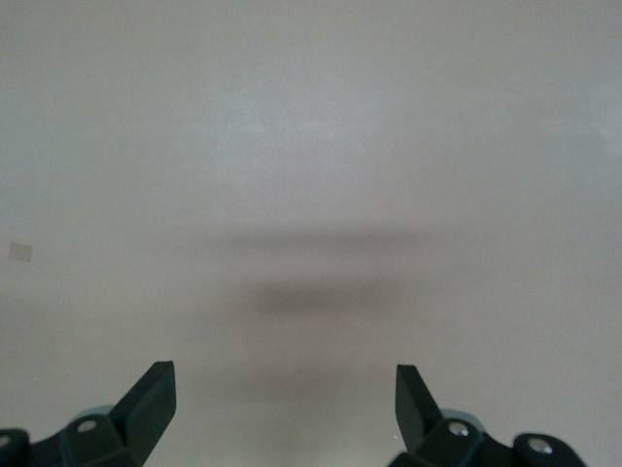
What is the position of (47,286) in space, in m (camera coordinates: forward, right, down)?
(0.534, -0.382, 0.074)

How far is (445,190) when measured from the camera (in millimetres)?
532

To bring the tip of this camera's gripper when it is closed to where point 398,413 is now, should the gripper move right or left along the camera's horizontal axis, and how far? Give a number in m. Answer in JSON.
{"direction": "right", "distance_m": 0.043}

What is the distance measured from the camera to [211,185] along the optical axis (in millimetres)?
519

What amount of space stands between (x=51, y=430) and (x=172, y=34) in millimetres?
605

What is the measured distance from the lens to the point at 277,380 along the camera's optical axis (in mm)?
570

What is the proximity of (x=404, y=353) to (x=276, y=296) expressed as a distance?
0.702 feet

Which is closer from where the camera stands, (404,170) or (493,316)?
(404,170)

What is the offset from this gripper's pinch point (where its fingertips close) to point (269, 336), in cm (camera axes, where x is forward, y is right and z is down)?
(39.4, -5.4, 9.0)

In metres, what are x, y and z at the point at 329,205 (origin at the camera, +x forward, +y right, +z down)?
(0.530, 0.023, -0.041)

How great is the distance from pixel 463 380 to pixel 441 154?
1.141 ft

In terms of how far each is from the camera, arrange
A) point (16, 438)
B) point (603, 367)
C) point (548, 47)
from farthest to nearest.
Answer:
point (603, 367) > point (548, 47) > point (16, 438)

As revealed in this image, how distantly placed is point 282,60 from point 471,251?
377mm

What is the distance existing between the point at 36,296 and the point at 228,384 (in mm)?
306

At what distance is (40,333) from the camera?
544mm

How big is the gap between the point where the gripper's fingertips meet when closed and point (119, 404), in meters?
0.07

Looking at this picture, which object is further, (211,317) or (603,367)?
(603,367)

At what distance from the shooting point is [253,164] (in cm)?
51.6

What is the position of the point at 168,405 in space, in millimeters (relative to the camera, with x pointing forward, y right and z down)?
(145, -56, 66)

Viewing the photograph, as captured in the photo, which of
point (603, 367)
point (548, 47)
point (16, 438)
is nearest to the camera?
point (16, 438)

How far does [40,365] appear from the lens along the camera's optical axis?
55.2cm

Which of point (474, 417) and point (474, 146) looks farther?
point (474, 417)

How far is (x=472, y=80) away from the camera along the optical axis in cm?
50.9

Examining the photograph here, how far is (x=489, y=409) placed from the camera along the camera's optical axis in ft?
1.93

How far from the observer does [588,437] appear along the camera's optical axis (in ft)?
1.98

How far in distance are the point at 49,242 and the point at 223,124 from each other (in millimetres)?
297

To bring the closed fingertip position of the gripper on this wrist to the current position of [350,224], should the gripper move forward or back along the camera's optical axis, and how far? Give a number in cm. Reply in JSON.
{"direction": "forward", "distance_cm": 37.1}
